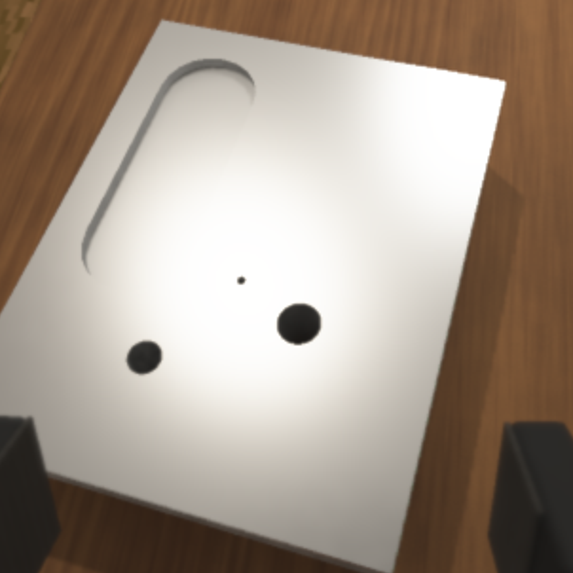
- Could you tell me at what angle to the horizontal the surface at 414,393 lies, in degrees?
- 0 deg
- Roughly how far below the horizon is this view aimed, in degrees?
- 63 deg
